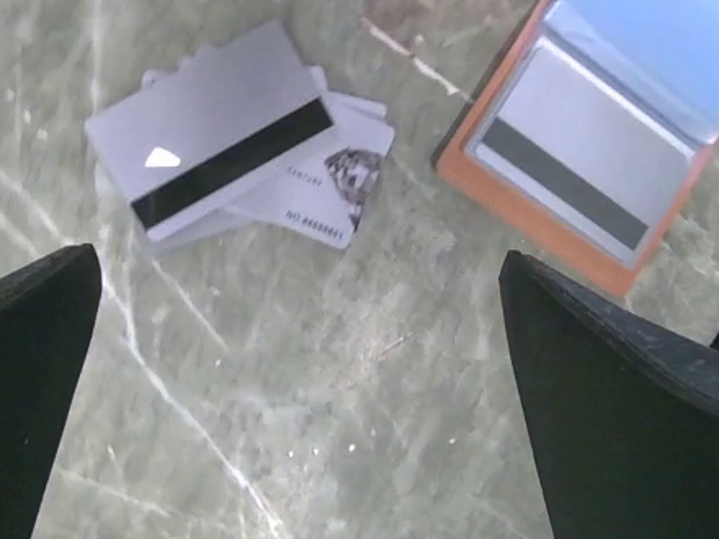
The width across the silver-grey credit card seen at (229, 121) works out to 2.1 inches.
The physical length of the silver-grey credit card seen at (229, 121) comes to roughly 3.4 inches.
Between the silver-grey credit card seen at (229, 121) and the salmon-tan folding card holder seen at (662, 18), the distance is 7.5 inches.
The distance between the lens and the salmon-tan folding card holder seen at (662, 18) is 11.9 inches.
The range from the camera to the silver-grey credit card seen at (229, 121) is 11.0 inches.
